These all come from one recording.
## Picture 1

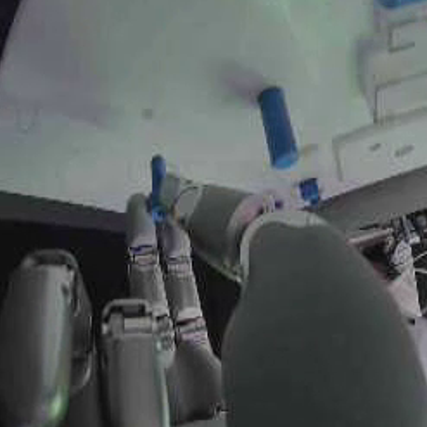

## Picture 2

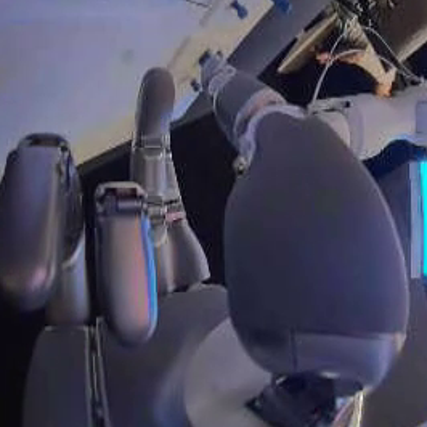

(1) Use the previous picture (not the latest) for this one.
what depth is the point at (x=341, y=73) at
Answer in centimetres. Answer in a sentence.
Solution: That's 13.7 centimetres.
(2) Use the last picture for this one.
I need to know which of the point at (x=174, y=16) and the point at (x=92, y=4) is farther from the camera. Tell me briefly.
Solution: The point at (x=174, y=16), I'd say.
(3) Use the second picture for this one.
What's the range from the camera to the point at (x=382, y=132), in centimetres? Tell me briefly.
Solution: Somewhere near 35.7 centimetres.
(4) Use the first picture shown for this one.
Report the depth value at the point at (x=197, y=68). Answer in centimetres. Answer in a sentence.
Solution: The camera is 12.3 centimetres from the point at (x=197, y=68).
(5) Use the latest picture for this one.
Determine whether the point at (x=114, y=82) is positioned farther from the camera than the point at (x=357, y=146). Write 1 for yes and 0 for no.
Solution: 0
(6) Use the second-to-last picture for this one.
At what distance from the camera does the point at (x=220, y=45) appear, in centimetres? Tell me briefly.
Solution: Roughly 11.3 centimetres from the viewpoint.
